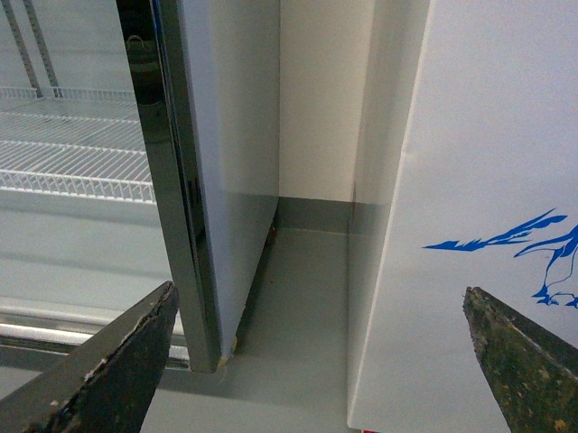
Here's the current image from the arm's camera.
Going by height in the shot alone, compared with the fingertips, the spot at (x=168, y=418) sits lower.
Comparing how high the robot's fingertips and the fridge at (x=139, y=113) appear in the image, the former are lower.
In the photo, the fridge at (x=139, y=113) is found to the left of the gripper.
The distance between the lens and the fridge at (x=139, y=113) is 0.317 m.
